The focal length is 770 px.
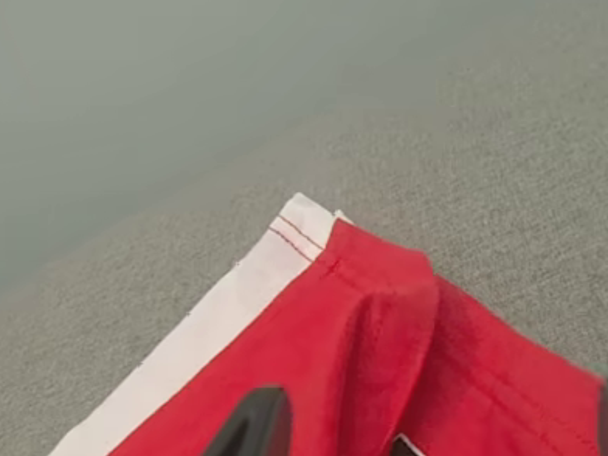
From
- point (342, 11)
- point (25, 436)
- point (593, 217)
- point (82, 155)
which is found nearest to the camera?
point (593, 217)

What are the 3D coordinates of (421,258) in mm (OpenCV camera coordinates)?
(33, 9, 217)

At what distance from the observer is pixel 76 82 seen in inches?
25.77

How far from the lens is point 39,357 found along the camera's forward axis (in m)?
0.330

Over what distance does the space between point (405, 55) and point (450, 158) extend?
0.376m

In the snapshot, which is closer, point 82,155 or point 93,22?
point 93,22

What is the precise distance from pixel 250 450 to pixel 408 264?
133 millimetres

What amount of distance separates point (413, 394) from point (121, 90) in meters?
0.518

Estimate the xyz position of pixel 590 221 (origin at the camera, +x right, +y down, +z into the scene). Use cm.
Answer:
(7.8, -0.2, 20.3)

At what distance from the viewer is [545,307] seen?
0.191m

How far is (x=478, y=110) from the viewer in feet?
0.914

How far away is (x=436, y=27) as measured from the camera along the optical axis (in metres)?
0.607

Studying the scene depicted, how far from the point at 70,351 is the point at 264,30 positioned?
366 mm

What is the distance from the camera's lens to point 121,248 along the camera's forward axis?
37.5 centimetres

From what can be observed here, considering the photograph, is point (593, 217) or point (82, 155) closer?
point (593, 217)

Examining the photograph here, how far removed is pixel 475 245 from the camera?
0.731 feet

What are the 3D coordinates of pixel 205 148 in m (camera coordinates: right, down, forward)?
(-0.080, -0.064, 0.683)

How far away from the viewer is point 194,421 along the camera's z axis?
22.2 cm

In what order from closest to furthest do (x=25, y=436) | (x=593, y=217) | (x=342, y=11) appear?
(x=593, y=217) → (x=25, y=436) → (x=342, y=11)

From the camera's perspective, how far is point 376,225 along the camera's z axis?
10.20 inches

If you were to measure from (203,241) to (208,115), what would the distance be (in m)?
0.356

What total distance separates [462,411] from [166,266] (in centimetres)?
17.8
